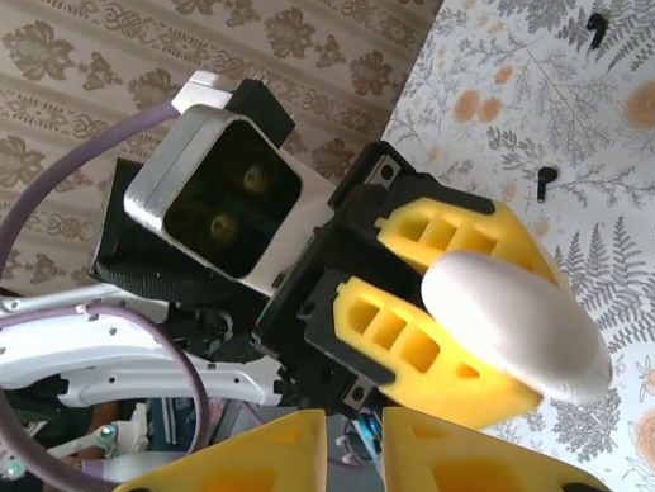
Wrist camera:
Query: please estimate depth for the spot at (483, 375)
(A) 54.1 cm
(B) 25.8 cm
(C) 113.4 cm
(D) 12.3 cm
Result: D
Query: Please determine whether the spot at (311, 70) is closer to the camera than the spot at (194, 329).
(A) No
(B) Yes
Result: A
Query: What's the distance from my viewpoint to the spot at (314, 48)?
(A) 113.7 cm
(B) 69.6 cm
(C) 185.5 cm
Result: B
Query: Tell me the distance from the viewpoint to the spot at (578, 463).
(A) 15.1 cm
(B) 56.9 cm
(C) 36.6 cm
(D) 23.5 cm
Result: C
